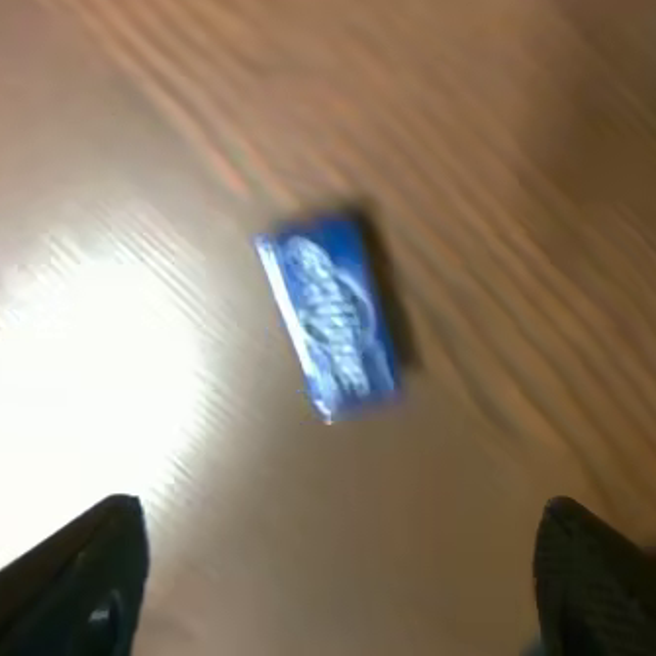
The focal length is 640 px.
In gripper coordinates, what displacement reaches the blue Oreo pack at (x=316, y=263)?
The gripper should go 7 mm left, 25 mm down and 164 mm forward.
